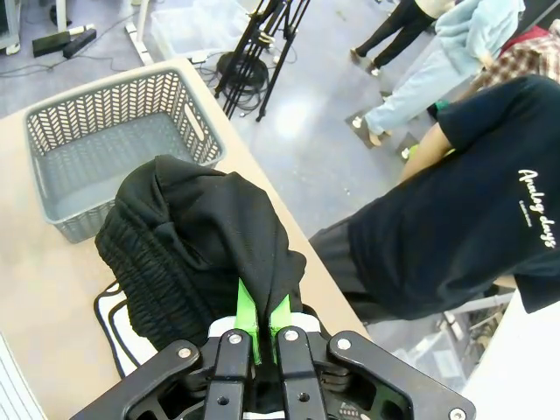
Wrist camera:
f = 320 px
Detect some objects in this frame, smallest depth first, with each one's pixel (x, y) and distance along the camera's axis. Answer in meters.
- white cloth: [130, 351], 0.412 m
- gray plastic basket: [82, 148], 0.527 m
- black tripod: [258, 36], 1.193 m
- black power adapter: [73, 46], 1.531 m
- white cloth: [437, 76], 1.558 m
- clear plastic bin: [436, 356], 1.724 m
- clear plastic bin: [200, 30], 1.972 m

